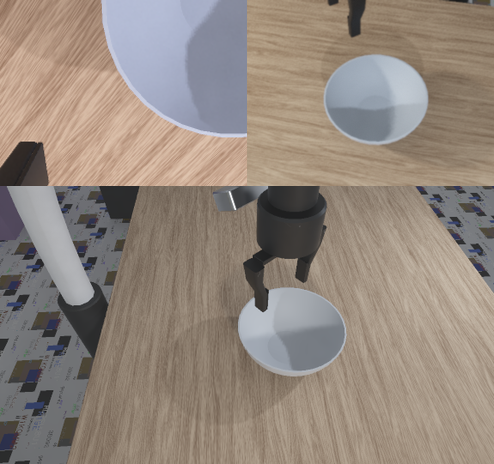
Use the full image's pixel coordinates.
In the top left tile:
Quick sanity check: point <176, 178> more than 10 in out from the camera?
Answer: yes
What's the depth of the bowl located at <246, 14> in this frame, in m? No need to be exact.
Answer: 0.30 m
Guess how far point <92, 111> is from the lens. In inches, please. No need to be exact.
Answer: 14 in
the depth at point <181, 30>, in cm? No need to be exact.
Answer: 31 cm
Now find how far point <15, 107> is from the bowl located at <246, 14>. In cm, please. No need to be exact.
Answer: 23 cm
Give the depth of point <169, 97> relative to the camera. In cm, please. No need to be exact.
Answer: 29 cm
